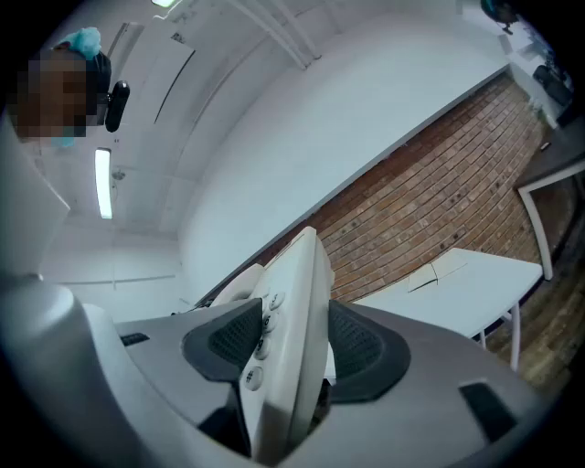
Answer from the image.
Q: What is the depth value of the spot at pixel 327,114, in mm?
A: 830mm
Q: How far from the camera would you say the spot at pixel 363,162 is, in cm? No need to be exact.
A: 72cm
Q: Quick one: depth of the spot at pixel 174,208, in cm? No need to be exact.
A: 222cm
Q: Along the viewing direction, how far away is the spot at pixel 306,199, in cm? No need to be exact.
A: 92cm
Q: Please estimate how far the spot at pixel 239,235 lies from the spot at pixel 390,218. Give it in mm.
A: 1279mm
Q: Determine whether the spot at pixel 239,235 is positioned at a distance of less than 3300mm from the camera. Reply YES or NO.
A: YES
